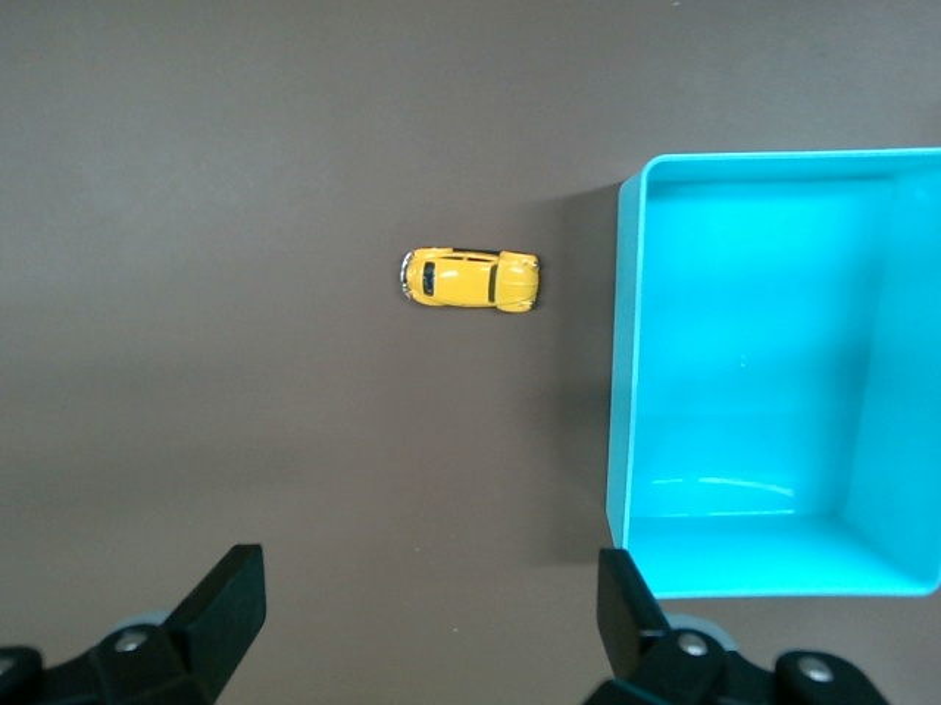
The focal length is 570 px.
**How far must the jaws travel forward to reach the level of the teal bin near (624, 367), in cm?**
26.6

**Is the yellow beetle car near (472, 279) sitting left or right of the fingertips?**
right

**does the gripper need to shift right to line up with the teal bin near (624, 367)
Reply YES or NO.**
YES

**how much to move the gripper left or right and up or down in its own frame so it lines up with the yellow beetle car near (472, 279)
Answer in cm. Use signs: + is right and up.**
[1.3, 8.5]

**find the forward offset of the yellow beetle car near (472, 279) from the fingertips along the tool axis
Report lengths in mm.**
290

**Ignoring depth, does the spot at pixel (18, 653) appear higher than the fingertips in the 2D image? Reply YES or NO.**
NO

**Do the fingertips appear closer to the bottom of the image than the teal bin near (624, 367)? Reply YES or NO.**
YES

